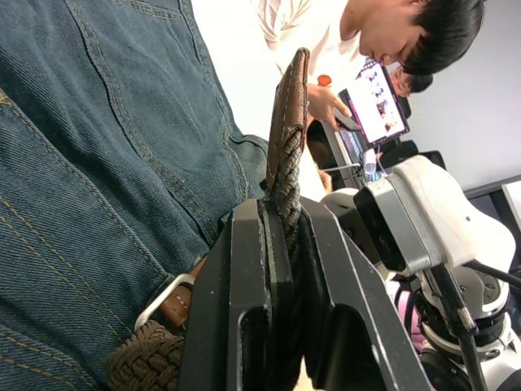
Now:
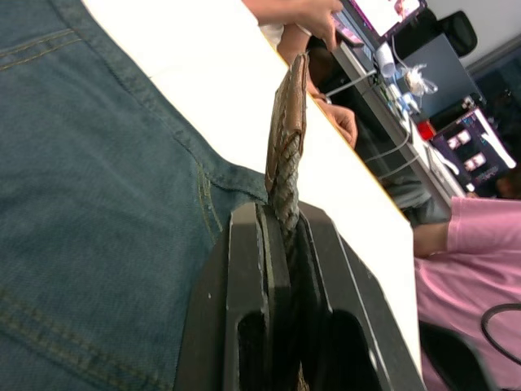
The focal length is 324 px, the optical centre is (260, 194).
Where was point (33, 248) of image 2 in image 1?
[140, 93]
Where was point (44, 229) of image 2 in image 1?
[146, 89]
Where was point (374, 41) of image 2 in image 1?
[364, 144]
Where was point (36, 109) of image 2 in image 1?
[156, 38]
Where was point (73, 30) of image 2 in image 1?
[182, 16]
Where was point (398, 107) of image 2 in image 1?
hidden
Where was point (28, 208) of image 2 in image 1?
[142, 75]
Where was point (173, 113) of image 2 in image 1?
[220, 88]
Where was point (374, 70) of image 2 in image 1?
[358, 164]
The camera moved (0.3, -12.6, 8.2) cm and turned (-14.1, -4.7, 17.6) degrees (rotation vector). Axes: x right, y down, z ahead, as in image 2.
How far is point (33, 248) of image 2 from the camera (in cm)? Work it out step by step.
In image 1: (140, 93)
Lens distortion: small
With the camera's turn undone = (140, 93) rotated by (14.1, 4.7, -17.6) degrees = (120, 45)
Parallax in y = 45 − 248 = -203 px
Pixels from centre = 45 − 194 = -149 px
Depth = (focal length × move down − pixels from centre × move ahead) ÷ parallax = (324 × (-12.6) − (-149) × 8.2) ÷ (-203) = (-4082.4 − (-1221.8)) ÷ (-203) = -2860.6 ÷ (-203) = 14.1 cm
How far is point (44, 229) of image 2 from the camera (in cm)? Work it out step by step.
In image 1: (146, 89)
Lens distortion: small
With the camera's turn undone = (146, 89) rotated by (14.1, 4.7, -17.6) degrees = (124, 38)
Parallax in y = 38 − 229 = -191 px
Pixels from centre = 38 − 194 = -156 px
Depth = (focal length × move down − pixels from centre × move ahead) ÷ parallax = (324 × (-12.6) − (-156) × 8.2) ÷ (-191) = (-4082.4 − (-1279.2)) ÷ (-191) = -2803.2 ÷ (-191) = 14.7 cm
